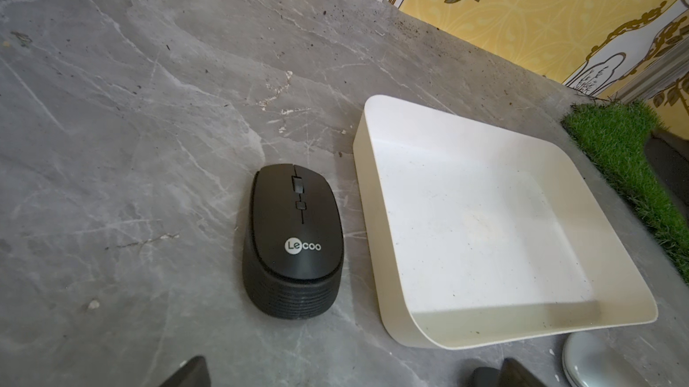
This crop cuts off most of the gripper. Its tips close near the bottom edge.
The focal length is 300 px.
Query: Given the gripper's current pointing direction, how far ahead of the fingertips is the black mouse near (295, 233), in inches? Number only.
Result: 3.2
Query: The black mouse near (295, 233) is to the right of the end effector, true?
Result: no
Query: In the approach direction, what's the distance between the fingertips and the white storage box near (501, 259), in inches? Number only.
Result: 6.4
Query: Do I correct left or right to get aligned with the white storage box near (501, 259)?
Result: right
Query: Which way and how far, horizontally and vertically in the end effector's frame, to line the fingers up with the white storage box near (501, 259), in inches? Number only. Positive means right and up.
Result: (5.6, -3.0)
